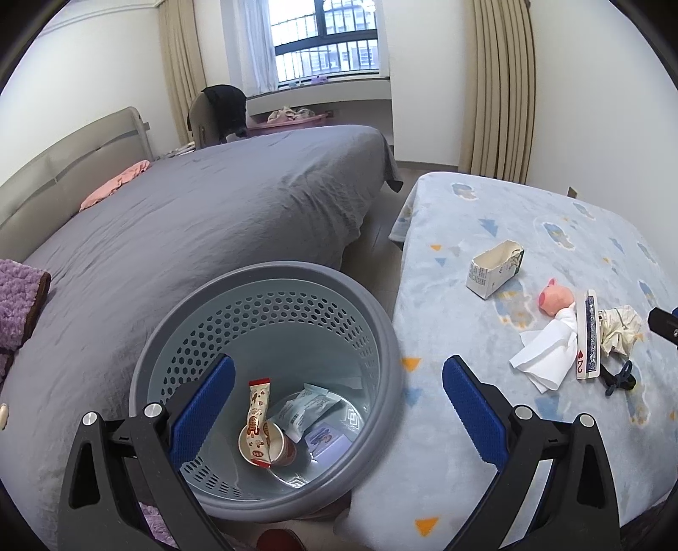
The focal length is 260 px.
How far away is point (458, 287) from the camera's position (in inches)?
10.50

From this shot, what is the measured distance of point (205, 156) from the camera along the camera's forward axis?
105.8cm

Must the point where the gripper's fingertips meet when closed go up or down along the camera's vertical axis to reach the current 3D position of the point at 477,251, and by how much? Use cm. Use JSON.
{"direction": "up", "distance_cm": 7.8}

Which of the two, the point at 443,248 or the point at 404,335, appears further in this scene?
the point at 443,248

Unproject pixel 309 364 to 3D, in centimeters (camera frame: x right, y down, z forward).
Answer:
(-4.7, 12.8, 39.6)

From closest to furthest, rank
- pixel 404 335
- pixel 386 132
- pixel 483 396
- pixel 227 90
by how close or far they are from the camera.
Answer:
1. pixel 483 396
2. pixel 404 335
3. pixel 227 90
4. pixel 386 132

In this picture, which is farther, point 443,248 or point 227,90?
point 227,90

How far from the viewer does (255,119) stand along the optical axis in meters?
2.173

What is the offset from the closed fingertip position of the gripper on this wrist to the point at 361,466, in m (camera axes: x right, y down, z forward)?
(0.013, 0.079, 0.002)

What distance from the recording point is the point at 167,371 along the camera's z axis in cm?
24.0

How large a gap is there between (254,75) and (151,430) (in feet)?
9.677

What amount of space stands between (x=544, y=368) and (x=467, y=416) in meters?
0.149

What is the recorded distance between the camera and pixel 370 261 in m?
1.059

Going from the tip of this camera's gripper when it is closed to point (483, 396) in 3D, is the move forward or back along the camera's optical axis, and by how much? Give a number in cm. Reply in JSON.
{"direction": "back", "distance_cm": 5.6}

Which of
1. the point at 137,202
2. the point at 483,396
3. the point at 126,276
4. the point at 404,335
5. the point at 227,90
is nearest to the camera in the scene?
the point at 483,396

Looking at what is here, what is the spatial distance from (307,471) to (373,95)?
2.330 meters

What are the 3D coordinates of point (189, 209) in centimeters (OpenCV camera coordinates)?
(-31.7, -15.8, 46.7)

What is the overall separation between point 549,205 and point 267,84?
2839 millimetres

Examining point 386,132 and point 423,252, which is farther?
point 386,132

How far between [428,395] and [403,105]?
6.623 feet

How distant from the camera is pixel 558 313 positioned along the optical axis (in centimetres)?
19.8

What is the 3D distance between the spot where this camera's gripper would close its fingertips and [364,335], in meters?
0.123

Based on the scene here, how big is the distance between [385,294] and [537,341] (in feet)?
2.411

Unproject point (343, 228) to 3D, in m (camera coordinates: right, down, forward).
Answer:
(0.010, -0.153, 0.707)

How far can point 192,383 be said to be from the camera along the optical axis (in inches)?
3.14

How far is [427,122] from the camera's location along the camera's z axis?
159.1cm

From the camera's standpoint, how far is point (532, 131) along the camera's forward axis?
1.197 m
